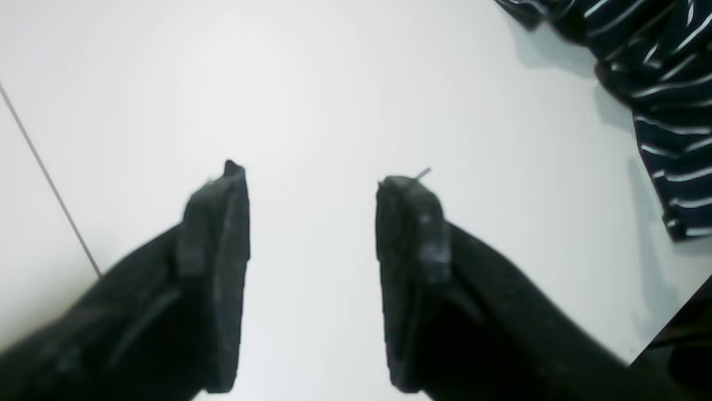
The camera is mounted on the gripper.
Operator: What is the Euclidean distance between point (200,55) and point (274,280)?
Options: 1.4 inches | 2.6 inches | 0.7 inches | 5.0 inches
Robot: 5.0 inches
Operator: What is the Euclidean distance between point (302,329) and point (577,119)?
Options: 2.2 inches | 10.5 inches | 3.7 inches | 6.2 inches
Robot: 10.5 inches
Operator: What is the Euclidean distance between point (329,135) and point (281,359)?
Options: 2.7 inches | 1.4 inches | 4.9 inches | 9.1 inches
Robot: 4.9 inches
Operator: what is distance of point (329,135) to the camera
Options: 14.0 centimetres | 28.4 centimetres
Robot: 28.4 centimetres
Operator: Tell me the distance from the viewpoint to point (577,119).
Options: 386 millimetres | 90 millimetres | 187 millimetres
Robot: 386 millimetres
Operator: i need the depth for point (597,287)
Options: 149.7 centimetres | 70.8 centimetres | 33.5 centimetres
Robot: 33.5 centimetres
